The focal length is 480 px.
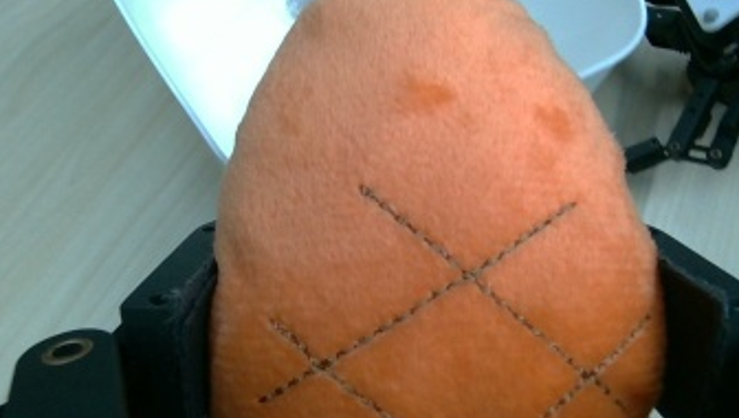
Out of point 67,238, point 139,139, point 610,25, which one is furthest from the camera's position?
point 139,139

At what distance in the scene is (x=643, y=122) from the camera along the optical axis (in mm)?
343

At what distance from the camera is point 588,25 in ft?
0.706

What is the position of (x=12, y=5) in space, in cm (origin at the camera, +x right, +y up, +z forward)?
(-26.3, 15.0, 35.7)

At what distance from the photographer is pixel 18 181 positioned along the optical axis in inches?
11.98

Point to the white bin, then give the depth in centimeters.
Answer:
[188,49], 33.7 centimeters

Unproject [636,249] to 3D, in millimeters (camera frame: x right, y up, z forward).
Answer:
(39, -6, 69)

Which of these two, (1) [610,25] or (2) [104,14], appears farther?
(2) [104,14]

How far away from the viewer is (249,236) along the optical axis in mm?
69

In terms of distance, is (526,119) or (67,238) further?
(67,238)

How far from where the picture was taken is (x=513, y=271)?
0.063 m

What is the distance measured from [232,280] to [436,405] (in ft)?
0.111

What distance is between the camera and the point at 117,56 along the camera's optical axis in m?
0.344

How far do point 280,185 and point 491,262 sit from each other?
0.102 feet

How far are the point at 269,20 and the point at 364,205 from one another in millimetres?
328

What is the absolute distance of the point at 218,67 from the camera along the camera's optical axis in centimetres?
33.5

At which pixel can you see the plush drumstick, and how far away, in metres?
(432, 269), 0.064 metres

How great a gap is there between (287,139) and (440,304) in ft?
0.104

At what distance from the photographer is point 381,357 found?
6.4 centimetres
